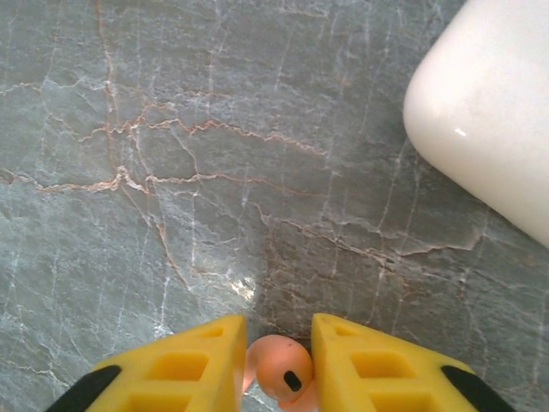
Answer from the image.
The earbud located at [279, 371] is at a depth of 8.3 cm.
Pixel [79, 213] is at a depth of 11.9 cm.
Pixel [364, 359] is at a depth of 7.1 cm.
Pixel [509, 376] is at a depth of 7.8 cm.
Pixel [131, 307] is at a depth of 11.6 cm.
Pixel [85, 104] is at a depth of 11.3 cm.
